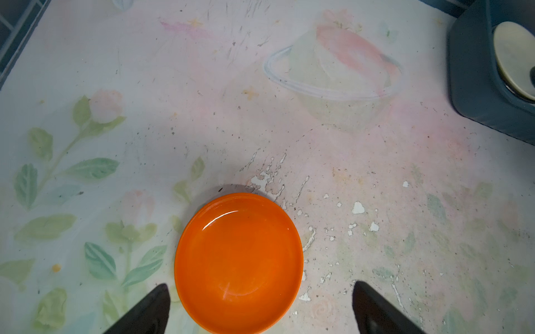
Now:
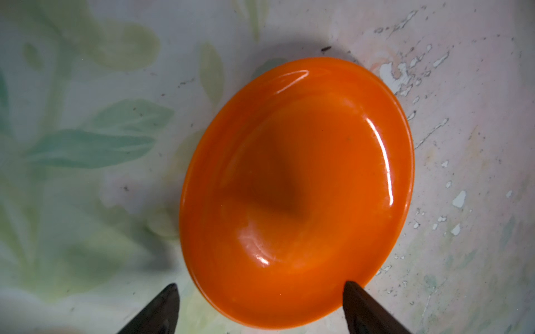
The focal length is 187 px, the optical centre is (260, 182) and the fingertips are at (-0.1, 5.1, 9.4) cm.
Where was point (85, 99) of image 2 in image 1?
[137, 255]
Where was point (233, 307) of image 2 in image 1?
[215, 327]
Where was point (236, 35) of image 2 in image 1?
[182, 207]
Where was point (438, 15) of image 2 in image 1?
[269, 146]
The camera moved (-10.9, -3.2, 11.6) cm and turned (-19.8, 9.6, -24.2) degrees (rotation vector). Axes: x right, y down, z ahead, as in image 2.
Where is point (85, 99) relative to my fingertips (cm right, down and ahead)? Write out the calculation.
Match in image 1: (137, 255)
Lens distortion: small, but non-square pixels can throw off triangulation
Depth ≈ 7.7 cm
Right of the camera ≈ -7.2 cm
Down from the camera ≈ -3.2 cm
From the fingertips = (right, down, depth) - fingertips = (-7.2, -3.2, 7.7) - (-0.1, 5.1, 9.4) = (-7.1, -8.3, -1.7) cm
Between the fingers? no
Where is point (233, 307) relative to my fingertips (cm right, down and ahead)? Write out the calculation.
Match in image 1: (215, 327)
Lens distortion: small, but non-square pixels can throw off triangulation
Depth ≈ 10.6 cm
Right of the camera ≈ -1.5 cm
Down from the camera ≈ 6.6 cm
From the fingertips = (right, down, depth) - fingertips = (-1.5, 6.6, 10.6) - (-0.1, 5.1, 9.4) = (-1.4, 1.5, 1.2) cm
Between the fingers? no
